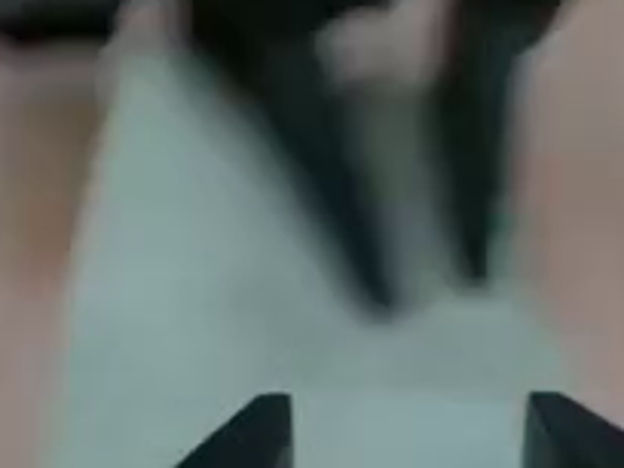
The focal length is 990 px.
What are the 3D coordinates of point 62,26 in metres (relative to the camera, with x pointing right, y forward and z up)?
(-0.060, 0.241, 0.050)

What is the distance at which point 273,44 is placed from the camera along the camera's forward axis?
0.686 feet

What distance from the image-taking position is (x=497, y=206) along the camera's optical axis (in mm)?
215

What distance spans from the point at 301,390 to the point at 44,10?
105mm

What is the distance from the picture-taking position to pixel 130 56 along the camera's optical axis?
0.847 ft

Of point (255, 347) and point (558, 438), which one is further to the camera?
point (255, 347)

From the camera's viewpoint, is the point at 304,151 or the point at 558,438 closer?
the point at 558,438

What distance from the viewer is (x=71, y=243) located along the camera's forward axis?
21.8 centimetres

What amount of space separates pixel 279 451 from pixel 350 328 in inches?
4.94

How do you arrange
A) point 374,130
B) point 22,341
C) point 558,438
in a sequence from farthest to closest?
point 374,130, point 22,341, point 558,438

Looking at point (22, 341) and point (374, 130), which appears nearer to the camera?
point (22, 341)

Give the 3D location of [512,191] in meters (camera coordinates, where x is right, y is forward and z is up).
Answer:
(0.050, 0.249, 0.011)

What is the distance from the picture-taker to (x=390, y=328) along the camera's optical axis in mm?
216

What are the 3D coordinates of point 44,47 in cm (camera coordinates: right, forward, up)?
(-6.6, 24.8, 4.6)

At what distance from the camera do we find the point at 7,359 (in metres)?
0.197

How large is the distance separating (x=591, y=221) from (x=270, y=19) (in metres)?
0.096

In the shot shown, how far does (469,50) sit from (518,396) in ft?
0.245

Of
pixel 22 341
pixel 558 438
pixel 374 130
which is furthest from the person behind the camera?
pixel 374 130

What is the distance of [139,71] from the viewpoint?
25.5 centimetres

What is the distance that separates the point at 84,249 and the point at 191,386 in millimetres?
41

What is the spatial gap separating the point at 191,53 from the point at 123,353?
8.1 cm

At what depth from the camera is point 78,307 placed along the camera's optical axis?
20.7 centimetres

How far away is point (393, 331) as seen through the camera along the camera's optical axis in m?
0.215
